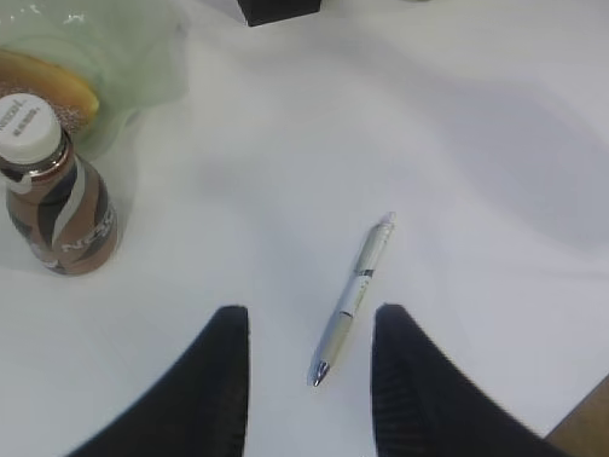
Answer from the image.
camera-to-pixel (59, 110) distance (cm)	41.7
depth at pixel (488, 108) (cm)	54.3
camera depth of pixel (237, 337) (cm)	10.3
sensor-to-pixel (504, 79) distance (cm)	55.9
3D dist pixel (504, 79) to pixel (416, 417) (cm)	53.3
